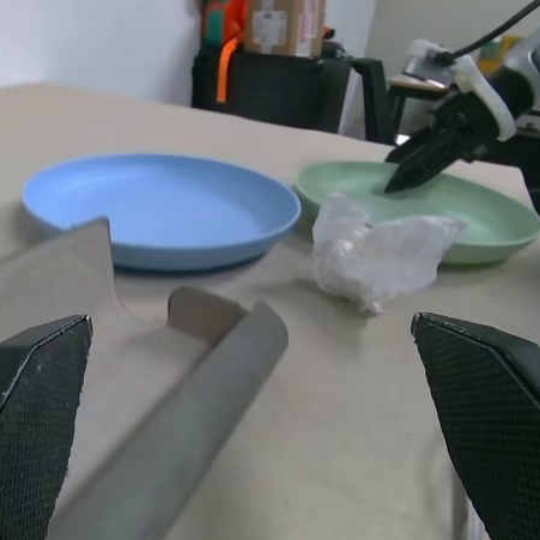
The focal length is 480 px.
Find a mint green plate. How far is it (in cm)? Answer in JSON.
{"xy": [503, 226], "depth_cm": 39.1}
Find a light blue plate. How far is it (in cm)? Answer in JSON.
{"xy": [240, 222], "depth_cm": 34.9}
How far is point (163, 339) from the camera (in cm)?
22.3
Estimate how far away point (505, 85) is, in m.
0.393
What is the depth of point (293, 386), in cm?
21.1
